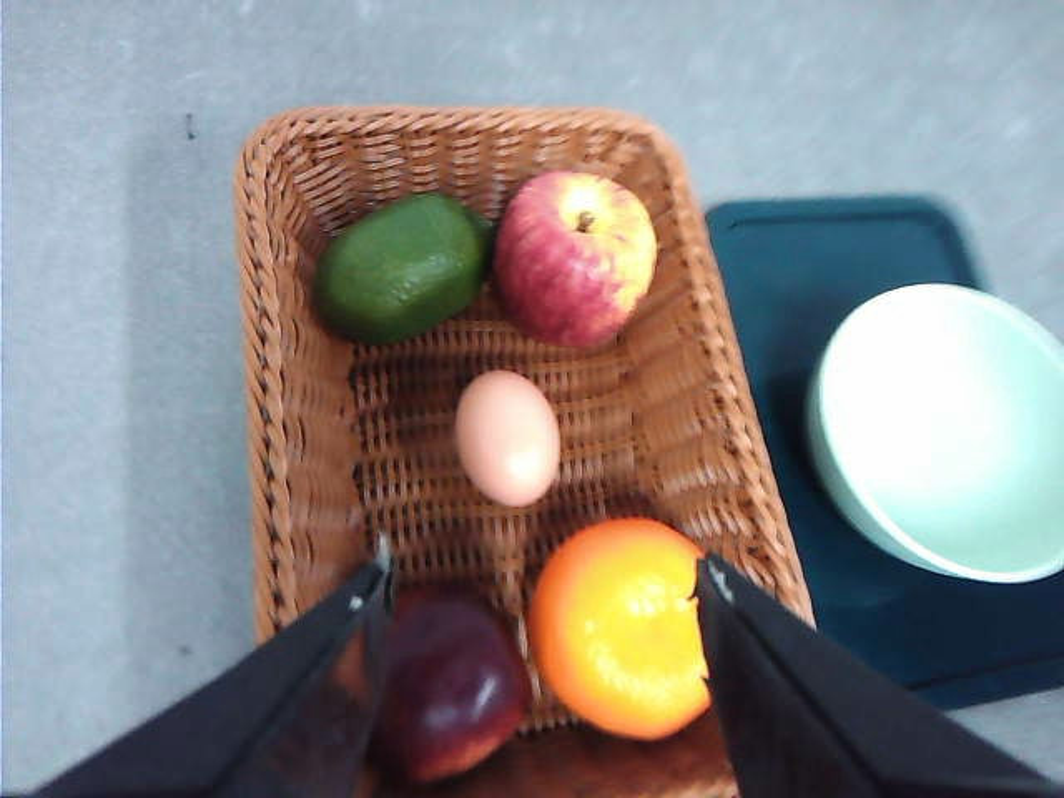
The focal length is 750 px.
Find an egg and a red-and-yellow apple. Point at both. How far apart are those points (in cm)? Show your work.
Egg: at (507, 439), depth ~ 30.7 cm
Red-and-yellow apple: at (574, 245), depth ~ 30.6 cm
Offset in the image plane ~ 8.4 cm
Depth offset = 30.7 - 30.6 = 0.1 cm
Distance = sqrt(offset in the image plane**2 + depth offset**2) = sqrt(8.4**2 + 0.1**2) = 8.4 cm
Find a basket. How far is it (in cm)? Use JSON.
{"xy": [349, 419], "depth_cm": 33.3}
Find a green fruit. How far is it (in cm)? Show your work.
Pixel: (408, 265)
Edge pixels: (321, 316), (487, 221)
Apparent size = sqrt((487 - 321)**2 + (316 - 221)**2) = 191 px
Real size ~ 8.3 cm
Distance = focal length * real size / apparent size = 750 * 8.3 / 191 = 32.6 cm
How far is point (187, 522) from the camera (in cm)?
31.9
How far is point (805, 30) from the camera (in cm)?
49.3
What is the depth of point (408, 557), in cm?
32.1
